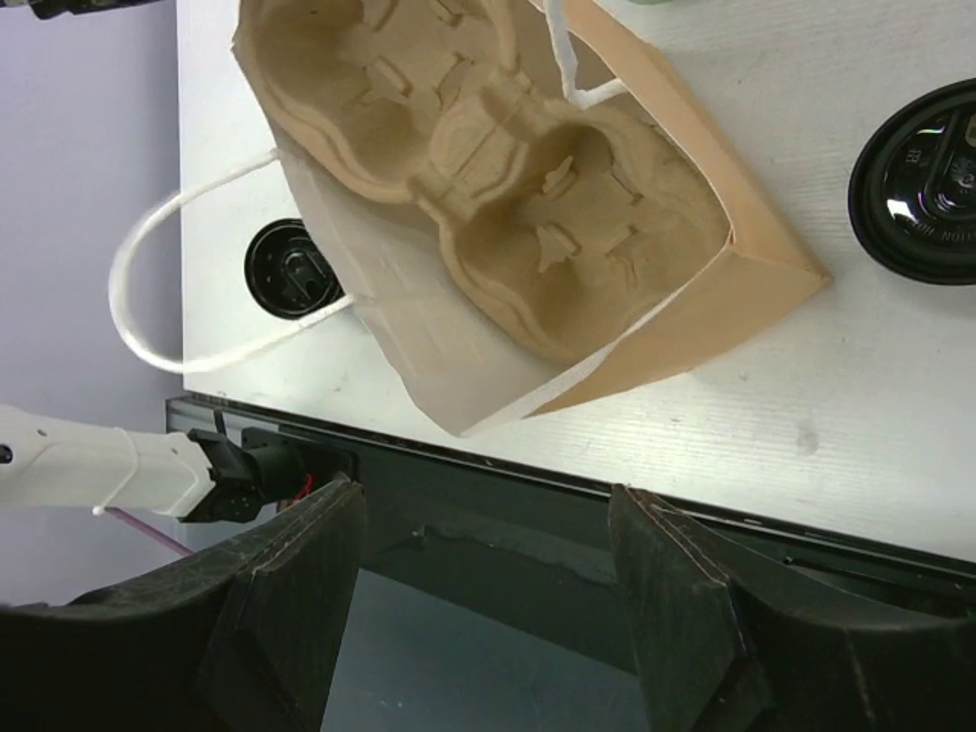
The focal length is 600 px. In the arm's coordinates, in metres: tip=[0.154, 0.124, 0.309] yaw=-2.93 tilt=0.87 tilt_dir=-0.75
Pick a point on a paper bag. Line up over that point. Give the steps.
Paper bag: at (479, 374)
Where the gripper would land: (740, 321)
Error right in the image ≈ -0.066 m
Error up in the image ≈ -0.008 m
Image right, in the arm's axes = (cos(yaw), sin(yaw)) = (cos(-2.93), sin(-2.93)) = (-0.978, -0.210)
Image up, in the arm's axes = (-sin(yaw), cos(yaw)) = (0.210, -0.978)
Move = error right × image right + error up × image up = -0.066 × (-0.978, -0.210) + (-0.008) × (0.210, -0.978) = (0.063, 0.022) m
Goal = tip + move = (0.154, 0.124) + (0.063, 0.022) = (0.217, 0.146) m
Distance to move = √(0.063² + 0.022²) = 0.067 m
Lined up before moving (within 0.02 m)? 0.067 ≥ 0.02, so no
